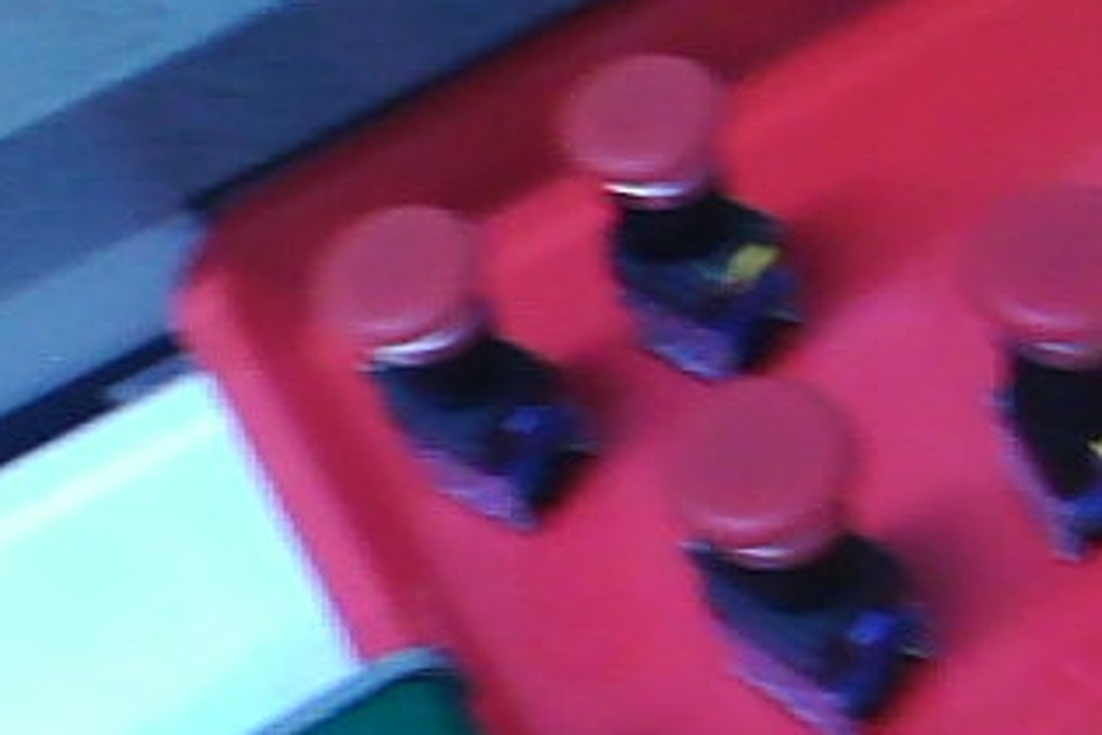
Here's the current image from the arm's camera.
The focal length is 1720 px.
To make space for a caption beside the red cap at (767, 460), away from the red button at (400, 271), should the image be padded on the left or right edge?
Right.
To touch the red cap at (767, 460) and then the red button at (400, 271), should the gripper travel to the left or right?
Left.
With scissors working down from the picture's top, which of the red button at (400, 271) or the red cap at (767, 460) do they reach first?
The red button.
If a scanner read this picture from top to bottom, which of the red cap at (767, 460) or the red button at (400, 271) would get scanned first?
The red button.
